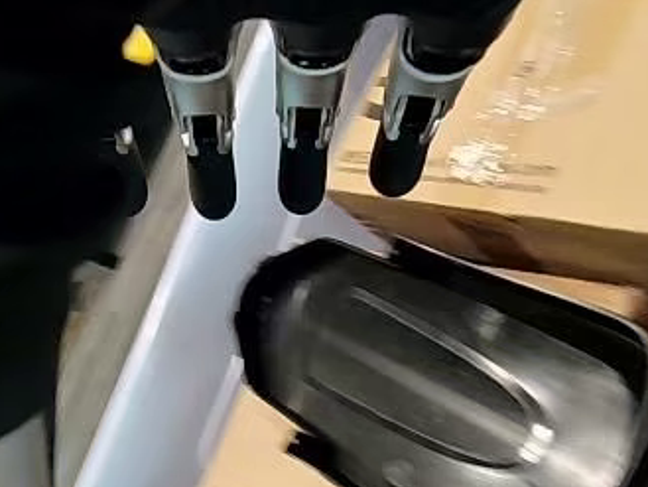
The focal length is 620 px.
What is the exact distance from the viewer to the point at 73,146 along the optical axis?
6.0cm

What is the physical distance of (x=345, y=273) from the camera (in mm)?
356

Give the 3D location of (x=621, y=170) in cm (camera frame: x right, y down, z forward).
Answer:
(11.4, -2.7, 26.1)

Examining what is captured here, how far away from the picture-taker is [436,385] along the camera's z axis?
29.5 centimetres

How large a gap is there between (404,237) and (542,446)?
0.14 metres

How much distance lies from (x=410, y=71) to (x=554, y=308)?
174 millimetres

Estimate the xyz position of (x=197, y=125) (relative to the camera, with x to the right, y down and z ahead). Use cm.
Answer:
(-3.0, -2.7, 14.7)

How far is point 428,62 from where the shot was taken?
12.0 cm

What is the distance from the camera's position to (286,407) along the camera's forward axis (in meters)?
0.34

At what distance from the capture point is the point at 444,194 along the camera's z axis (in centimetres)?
31.3

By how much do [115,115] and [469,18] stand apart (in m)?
0.05

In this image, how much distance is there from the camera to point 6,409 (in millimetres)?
67

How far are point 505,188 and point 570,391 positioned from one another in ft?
0.30

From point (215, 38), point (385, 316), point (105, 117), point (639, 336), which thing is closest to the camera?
point (105, 117)

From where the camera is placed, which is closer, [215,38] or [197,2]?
[197,2]

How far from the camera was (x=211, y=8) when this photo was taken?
6.7 cm

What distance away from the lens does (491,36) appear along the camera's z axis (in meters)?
0.10

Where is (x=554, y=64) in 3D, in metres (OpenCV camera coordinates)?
(0.102, -0.079, 0.302)

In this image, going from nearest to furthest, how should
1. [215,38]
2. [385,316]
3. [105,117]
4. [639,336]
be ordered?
[105,117]
[215,38]
[639,336]
[385,316]

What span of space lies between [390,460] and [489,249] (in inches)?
4.51

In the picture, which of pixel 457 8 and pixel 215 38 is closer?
pixel 457 8

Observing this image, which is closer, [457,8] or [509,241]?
[457,8]

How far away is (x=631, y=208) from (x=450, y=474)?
0.428 ft
